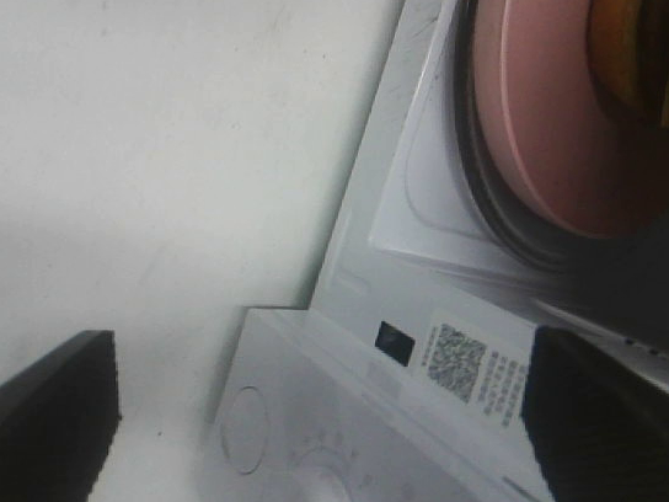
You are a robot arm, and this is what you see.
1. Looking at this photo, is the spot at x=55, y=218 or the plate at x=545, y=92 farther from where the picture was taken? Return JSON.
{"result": "plate at x=545, y=92"}
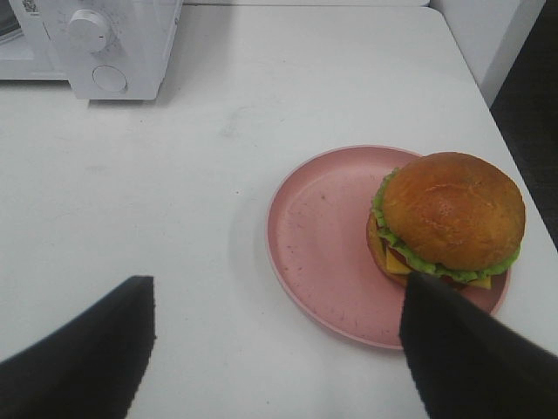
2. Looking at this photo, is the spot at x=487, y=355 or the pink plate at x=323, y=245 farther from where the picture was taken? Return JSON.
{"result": "pink plate at x=323, y=245"}
